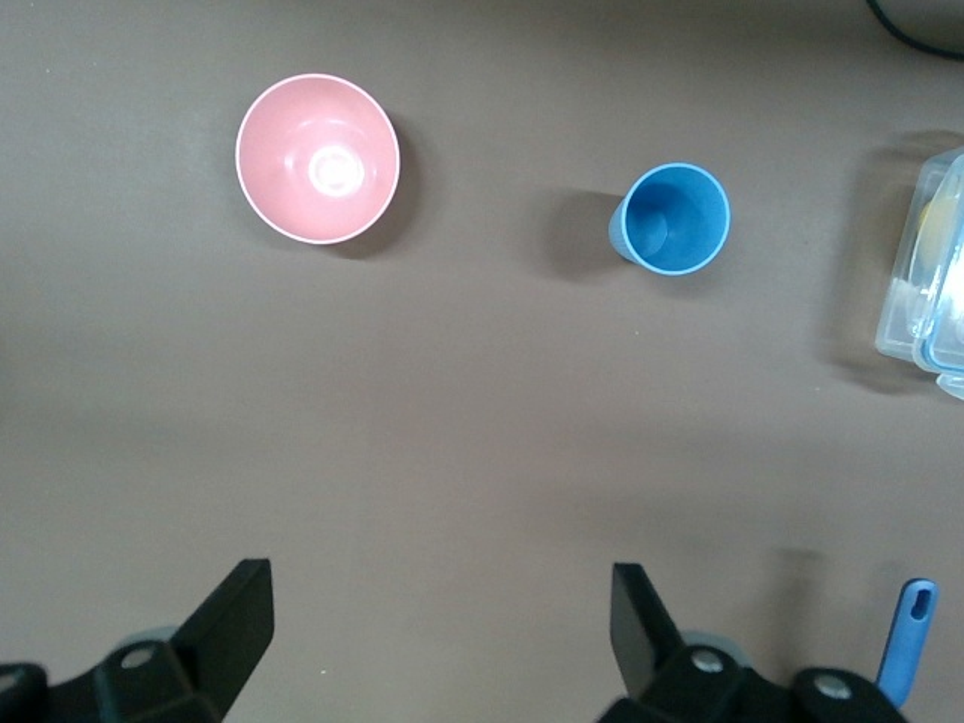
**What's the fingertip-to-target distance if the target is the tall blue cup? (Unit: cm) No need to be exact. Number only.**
45

